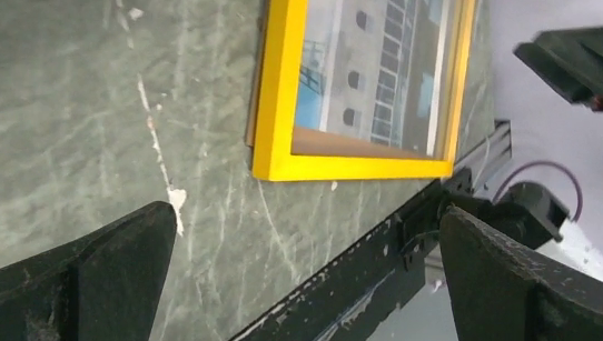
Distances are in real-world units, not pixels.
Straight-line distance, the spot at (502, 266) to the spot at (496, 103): 80.2 centimeters.
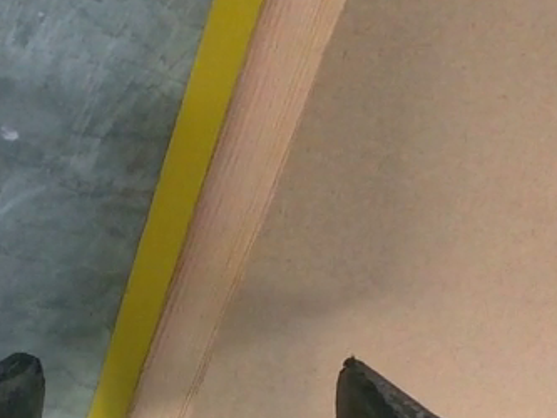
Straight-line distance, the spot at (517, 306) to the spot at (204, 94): 11.0 centimeters.
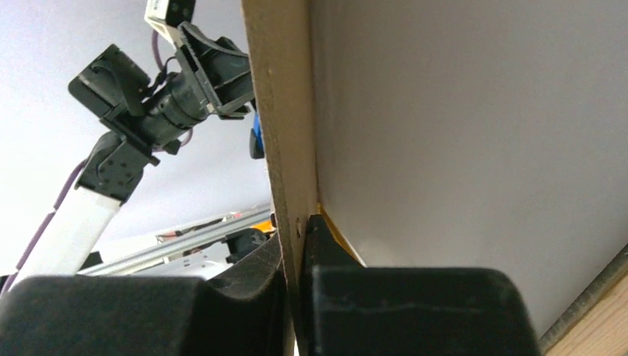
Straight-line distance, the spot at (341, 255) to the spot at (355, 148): 25.0 centimeters.
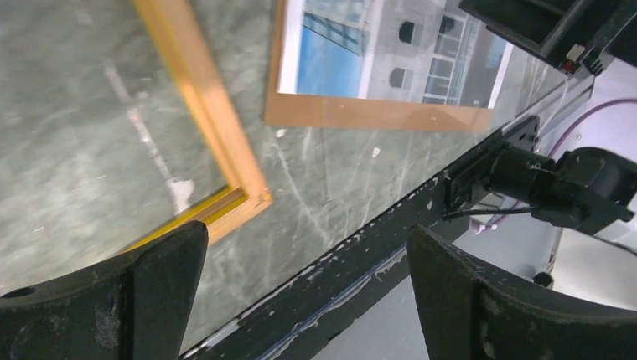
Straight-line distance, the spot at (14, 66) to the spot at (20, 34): 1.5 centimeters.
